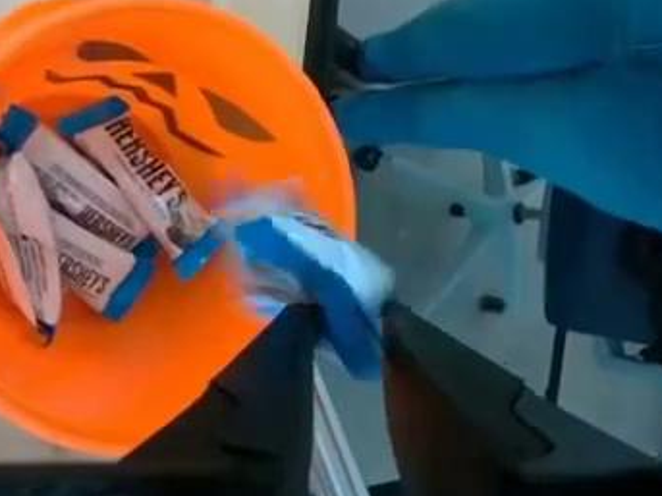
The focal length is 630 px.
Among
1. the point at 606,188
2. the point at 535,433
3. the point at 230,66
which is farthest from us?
the point at 606,188

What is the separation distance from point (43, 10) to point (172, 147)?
12.3 cm

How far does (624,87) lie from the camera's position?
722mm

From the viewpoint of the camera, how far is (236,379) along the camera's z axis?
0.08m

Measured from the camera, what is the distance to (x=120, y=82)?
256 millimetres

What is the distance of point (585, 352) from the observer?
80.85 inches

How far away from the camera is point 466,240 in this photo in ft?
5.55

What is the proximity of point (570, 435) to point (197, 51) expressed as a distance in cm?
19.5

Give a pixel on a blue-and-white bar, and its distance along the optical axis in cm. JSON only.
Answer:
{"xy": [307, 267], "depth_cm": 11.4}

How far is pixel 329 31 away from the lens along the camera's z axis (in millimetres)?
366

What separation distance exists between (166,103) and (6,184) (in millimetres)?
76

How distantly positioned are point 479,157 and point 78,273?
1.51 m

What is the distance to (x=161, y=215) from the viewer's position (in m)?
0.28

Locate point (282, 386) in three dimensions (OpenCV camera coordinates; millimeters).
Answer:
(-6, 16, 75)

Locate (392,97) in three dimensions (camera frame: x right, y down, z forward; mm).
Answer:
(112, -278, 1150)

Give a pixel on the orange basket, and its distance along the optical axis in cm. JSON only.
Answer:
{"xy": [18, 377], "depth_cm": 18.7}

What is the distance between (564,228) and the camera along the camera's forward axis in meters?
1.19

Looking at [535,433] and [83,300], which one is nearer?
[535,433]

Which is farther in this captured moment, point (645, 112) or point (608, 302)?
point (608, 302)
